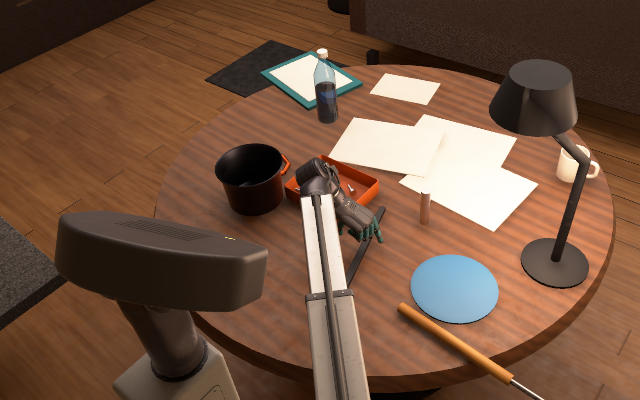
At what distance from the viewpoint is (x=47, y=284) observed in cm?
184.0

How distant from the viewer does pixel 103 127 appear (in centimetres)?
341.8

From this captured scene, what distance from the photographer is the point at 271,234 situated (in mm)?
1545

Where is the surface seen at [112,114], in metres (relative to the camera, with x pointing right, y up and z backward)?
(-1.323, 0.545, -3.519)

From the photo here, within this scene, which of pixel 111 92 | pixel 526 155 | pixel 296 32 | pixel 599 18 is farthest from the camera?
pixel 296 32

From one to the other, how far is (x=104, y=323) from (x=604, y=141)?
102.63 inches

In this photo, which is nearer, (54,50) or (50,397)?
(50,397)

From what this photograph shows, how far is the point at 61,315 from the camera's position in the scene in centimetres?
237.7

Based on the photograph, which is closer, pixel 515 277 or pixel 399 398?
pixel 515 277

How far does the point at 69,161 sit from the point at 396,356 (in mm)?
2603

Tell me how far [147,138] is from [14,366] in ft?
4.946

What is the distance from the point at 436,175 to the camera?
5.423ft

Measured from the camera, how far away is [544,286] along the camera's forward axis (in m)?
1.336

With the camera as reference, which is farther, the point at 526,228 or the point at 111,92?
the point at 111,92

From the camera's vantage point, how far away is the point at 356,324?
1.033 m

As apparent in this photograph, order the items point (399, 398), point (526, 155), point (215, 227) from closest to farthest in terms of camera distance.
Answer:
point (215, 227) < point (526, 155) < point (399, 398)

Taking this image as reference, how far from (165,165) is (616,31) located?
2.346 m

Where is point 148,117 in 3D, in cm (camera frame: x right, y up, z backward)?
(-107.4, 51.7, -345.6)

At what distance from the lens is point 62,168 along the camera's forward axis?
3146 millimetres

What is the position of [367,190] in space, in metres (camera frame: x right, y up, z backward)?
(0.141, 0.028, -1.638)

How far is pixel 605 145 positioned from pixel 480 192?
65.91 inches

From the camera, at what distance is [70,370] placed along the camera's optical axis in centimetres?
217.3

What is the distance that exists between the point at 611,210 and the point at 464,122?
1.792 feet
